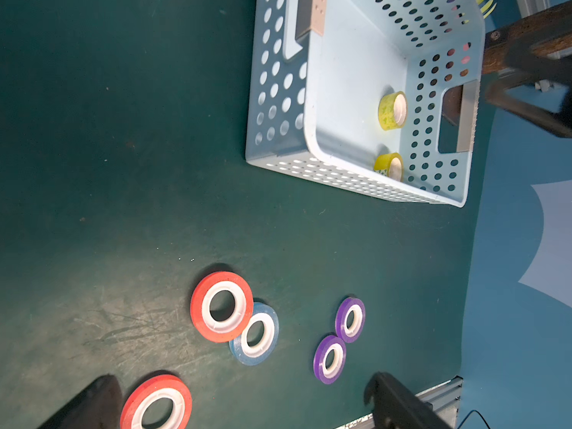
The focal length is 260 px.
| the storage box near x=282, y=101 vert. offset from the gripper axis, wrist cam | 7.9 centimeters up |
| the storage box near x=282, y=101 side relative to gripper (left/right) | right |
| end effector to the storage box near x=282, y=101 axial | 13.1 centimeters |
